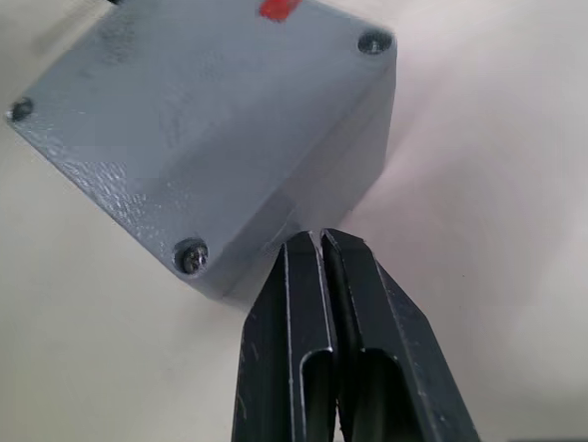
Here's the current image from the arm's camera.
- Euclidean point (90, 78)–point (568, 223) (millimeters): 142
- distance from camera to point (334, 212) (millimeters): 114
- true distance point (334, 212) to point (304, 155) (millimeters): 36
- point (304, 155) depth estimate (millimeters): 81
